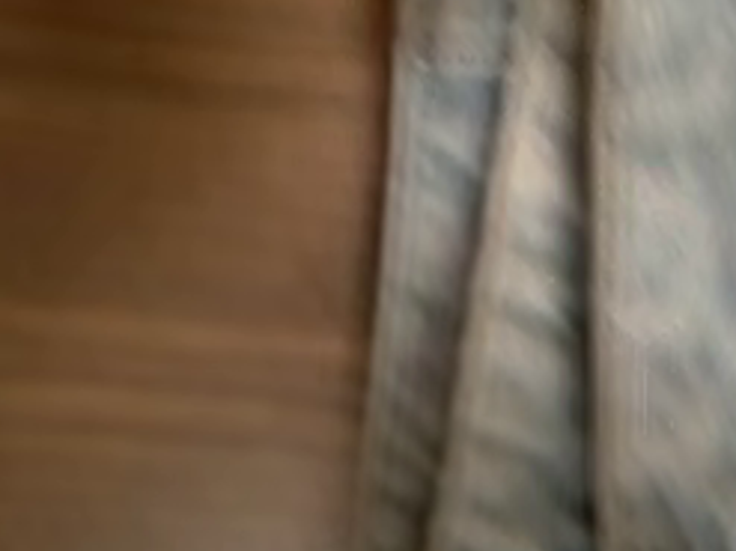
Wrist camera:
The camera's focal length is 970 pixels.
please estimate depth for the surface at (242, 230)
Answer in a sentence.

The estimated depth of the surface at (242, 230) from the camera is 16.2 centimeters.

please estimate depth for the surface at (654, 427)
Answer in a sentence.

The estimated depth of the surface at (654, 427) from the camera is 12.8 centimeters.

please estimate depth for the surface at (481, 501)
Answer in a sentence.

The estimated depth of the surface at (481, 501) from the camera is 13.6 centimeters.

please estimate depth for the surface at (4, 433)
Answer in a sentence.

The estimated depth of the surface at (4, 433) from the camera is 17.3 centimeters.

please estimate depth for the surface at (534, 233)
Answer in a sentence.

The estimated depth of the surface at (534, 233) from the camera is 13.5 centimeters.

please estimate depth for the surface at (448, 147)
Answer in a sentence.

The estimated depth of the surface at (448, 147) from the camera is 14.5 centimeters.

